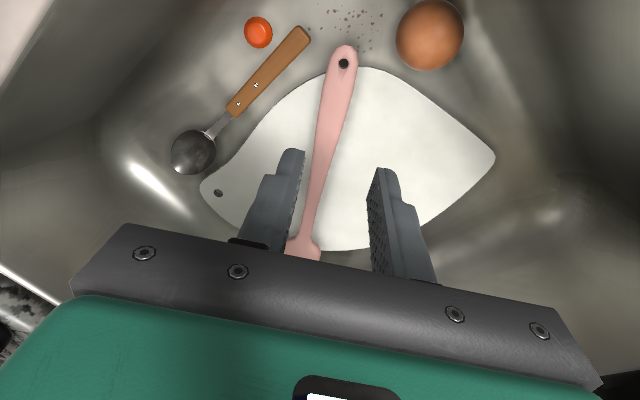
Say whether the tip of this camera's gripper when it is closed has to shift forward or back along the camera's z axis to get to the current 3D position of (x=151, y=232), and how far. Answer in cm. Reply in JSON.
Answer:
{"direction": "back", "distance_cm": 8.8}

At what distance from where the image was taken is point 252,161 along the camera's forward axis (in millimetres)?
290

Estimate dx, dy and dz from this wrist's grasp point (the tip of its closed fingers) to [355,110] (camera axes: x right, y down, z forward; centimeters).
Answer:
(1.9, -5.9, 9.2)

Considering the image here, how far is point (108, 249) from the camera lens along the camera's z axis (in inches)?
2.73

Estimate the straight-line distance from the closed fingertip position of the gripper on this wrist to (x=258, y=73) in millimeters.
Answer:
128

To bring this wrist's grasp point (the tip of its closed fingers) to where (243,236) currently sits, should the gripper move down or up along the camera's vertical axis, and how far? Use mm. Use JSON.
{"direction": "down", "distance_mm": 24}

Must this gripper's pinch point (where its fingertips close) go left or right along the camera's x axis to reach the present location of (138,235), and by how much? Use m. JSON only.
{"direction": "left", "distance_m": 0.051}

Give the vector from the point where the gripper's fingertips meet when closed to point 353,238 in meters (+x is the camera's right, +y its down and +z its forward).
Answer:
(0.025, 0.052, 0.164)

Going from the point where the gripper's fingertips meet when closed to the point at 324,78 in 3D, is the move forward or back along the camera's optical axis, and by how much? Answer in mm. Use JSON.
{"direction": "forward", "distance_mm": 76}

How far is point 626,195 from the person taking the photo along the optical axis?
21.1cm

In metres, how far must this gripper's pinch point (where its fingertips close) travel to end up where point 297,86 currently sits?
0.12

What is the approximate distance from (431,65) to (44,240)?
0.30 meters

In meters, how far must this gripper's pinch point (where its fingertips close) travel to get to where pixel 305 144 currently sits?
0.12

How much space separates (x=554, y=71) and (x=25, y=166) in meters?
0.35

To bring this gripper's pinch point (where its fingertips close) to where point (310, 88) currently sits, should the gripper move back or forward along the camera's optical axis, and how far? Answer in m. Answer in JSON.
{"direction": "forward", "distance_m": 0.086}

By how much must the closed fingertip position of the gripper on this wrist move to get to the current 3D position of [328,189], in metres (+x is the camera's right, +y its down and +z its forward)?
(-0.001, 0.003, 0.135)

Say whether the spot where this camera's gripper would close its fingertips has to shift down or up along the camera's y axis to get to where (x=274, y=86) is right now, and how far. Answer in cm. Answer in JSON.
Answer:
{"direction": "up", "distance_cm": 7.8}

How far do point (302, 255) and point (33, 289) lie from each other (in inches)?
8.23

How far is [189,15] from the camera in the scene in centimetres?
21.3

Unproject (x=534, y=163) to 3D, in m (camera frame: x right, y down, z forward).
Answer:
(0.180, -0.031, 0.270)
